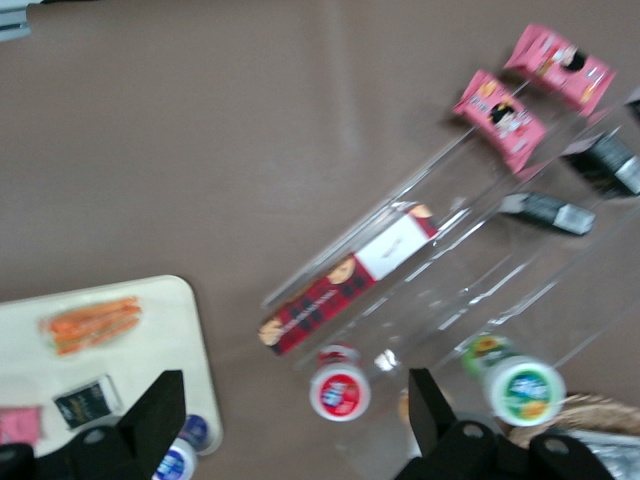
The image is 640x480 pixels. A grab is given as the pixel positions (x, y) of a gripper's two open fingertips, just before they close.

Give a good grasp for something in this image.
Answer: [[328, 256], [362, 298]]

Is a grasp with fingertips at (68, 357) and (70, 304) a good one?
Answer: Yes

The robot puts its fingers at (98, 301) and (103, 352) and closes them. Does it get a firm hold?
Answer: No

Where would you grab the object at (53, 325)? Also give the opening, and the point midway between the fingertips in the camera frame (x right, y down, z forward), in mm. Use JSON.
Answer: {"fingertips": [[74, 365], [83, 299]], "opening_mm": 87, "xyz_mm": [-314, 118, 488]}

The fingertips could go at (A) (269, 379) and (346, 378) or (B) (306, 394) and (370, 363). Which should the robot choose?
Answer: B

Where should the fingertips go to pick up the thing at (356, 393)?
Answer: [[303, 384], [376, 381]]

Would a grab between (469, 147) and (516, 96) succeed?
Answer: Yes

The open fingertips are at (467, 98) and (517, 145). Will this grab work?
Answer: No

